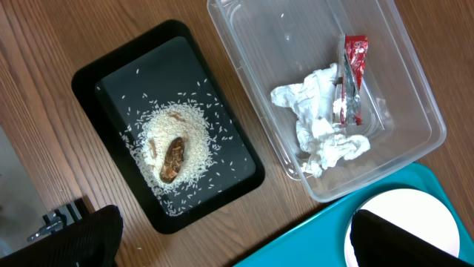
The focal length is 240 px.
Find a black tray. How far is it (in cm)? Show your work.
Position in the image: (161, 54)
Opposite edges: (123, 47), (213, 210)
Size in the image = √((213 - 123)² + (210 - 47)²) = 186 px
Actual size ≈ 28.1 cm
Distance from the camera = focal length × actual size / size in the image = 240 × 28.1 / 186 = 36.3 cm
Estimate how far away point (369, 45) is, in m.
0.353
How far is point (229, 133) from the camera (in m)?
0.383
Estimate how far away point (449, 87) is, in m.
0.396
